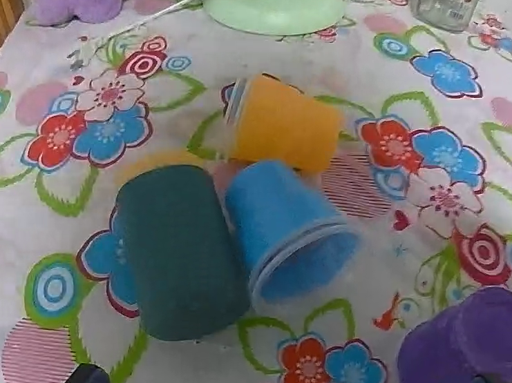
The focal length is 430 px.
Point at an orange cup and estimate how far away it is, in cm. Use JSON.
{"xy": [274, 121], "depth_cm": 28.5}
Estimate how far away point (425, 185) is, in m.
0.336
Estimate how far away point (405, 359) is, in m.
0.248
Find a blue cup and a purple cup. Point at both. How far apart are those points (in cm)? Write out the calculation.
Blue cup: pixel (294, 236), depth ≈ 21.8 cm
Purple cup: pixel (493, 332), depth ≈ 19.3 cm
Offset in the image plane ≈ 11.2 cm
Depth offset = 21.8 - 19.3 = 2.5 cm
Distance = sqrt(offset in the image plane^2 + depth offset^2) = sqrt(11.2^2 + 2.5^2) = 11.5 cm
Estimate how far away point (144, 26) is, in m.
0.434
